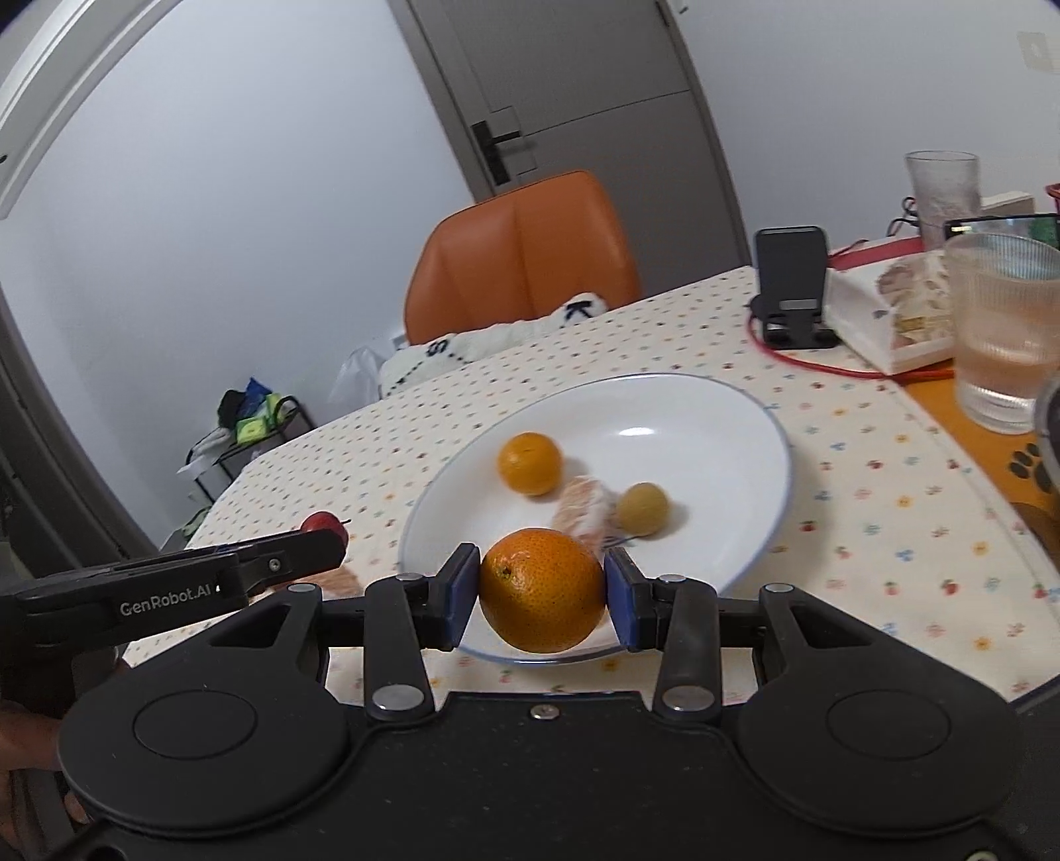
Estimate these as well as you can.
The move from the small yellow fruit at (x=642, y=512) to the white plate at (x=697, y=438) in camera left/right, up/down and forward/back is 39 mm right, 36 mm up and 38 mm forward.
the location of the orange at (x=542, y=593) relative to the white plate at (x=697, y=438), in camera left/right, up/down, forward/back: 87 mm left, 38 mm down and 156 mm back
